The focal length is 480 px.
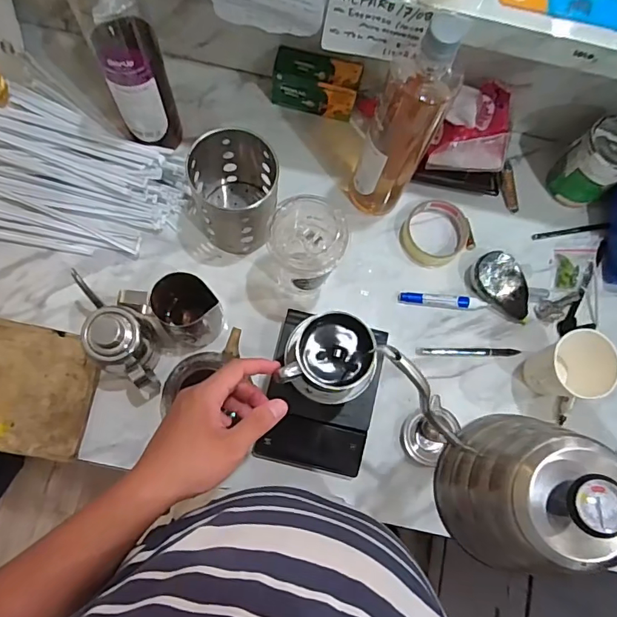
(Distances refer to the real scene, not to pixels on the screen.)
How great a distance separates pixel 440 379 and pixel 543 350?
5.58 inches

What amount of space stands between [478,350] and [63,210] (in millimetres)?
574

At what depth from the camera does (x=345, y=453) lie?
57.1 centimetres

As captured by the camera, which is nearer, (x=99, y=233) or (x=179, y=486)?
(x=179, y=486)

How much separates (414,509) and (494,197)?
1.429ft

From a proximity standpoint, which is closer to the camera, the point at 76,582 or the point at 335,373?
the point at 76,582

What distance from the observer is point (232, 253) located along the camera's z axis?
641 mm

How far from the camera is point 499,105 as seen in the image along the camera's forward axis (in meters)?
0.629

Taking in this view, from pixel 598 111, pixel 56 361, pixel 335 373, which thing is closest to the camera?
pixel 335 373

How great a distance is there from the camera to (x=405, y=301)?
0.642 meters

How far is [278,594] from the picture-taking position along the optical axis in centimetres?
26.3

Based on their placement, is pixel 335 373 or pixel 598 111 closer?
pixel 335 373

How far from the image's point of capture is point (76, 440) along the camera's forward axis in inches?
21.95

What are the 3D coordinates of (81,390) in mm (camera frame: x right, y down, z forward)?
(-279, 102, 572)

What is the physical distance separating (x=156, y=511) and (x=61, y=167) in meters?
0.468

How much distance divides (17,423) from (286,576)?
438 millimetres

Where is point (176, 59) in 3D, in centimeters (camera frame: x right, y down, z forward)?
(-18.7, -34.6, 70.2)

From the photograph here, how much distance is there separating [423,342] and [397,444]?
0.459 ft

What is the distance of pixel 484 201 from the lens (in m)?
0.689

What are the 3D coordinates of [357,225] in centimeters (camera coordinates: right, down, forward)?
(6.6, -11.1, 67.6)

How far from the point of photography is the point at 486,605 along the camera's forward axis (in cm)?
92.2

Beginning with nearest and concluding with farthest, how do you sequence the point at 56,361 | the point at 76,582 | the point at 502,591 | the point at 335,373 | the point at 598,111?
the point at 76,582
the point at 335,373
the point at 56,361
the point at 598,111
the point at 502,591

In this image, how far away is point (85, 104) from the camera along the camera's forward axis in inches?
26.57
